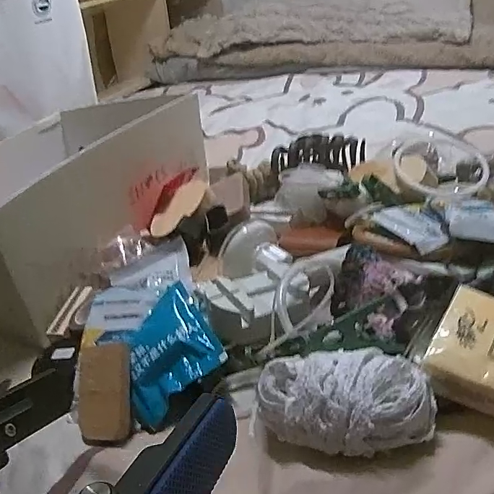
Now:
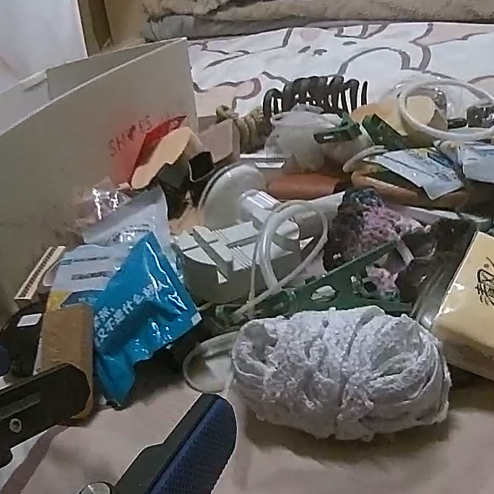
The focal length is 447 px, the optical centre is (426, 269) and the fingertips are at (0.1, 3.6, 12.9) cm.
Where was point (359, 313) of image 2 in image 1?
[362, 353]
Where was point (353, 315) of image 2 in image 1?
[358, 355]
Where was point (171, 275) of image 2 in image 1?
[199, 319]
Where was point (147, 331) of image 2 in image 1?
[179, 366]
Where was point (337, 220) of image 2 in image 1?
[342, 274]
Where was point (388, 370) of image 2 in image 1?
[386, 399]
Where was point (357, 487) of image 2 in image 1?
out of view
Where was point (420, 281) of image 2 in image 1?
[412, 326]
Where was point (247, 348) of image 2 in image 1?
[271, 382]
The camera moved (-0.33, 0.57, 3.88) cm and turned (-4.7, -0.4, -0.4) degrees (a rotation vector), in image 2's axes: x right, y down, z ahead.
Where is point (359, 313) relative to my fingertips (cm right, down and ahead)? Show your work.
Same point in image 1: (362, 353)
Lens distortion: small
Without the rotation = (362, 353) rotated by (4.7, 0.4, 0.4) degrees = (365, 315)
Shift in x = 365 - 359 = 6 px, too small to triangulate
Depth by eye ≈ 15.5 cm
Right of the camera = (x - centre x) * depth / focal length = (359 - 426) * 15.5 / 447 = -2.3 cm
Down from the camera = (y - centre y) * depth / focal length = (313 - 269) * 15.5 / 447 = 1.5 cm
From the fingertips = (right, down, depth) - fingertips = (-2.3, 1.5, 15.5) - (0.1, 3.6, 12.9) = (-2.4, -2.1, 2.6) cm
Between the fingers? no
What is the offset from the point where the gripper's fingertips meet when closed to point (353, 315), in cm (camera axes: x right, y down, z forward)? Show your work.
Same point in image 1: (358, 355)
Lens distortion: small
Without the rotation = (358, 355) rotated by (4.7, 0.4, 0.4) degrees = (362, 317)
Shift in x = 362 - 353 = 9 px, too small to triangulate
Depth by eye ≈ 15.3 cm
Right of the camera = (x - centre x) * depth / focal length = (353 - 426) * 15.3 / 447 = -2.5 cm
Down from the camera = (y - centre y) * depth / focal length = (315 - 269) * 15.3 / 447 = 1.6 cm
From the fingertips = (right, down, depth) - fingertips = (-2.5, 1.6, 15.3) - (0.1, 3.6, 12.9) = (-2.6, -2.0, 2.4) cm
Between the fingers? no
